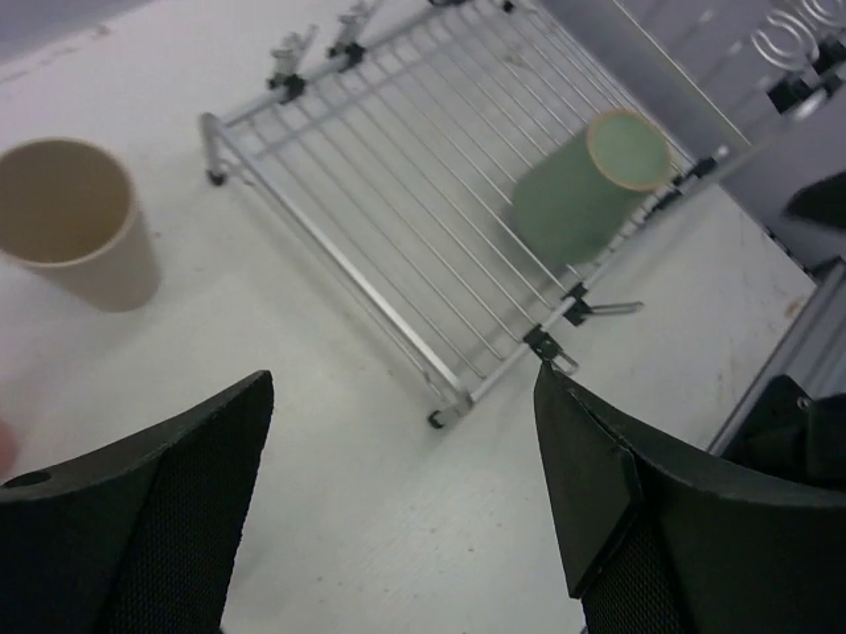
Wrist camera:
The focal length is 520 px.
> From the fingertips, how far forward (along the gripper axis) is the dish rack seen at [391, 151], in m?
0.397 m
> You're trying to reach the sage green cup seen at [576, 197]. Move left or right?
Right
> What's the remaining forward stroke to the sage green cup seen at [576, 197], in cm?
27.0 cm
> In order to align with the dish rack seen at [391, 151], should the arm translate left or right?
Left
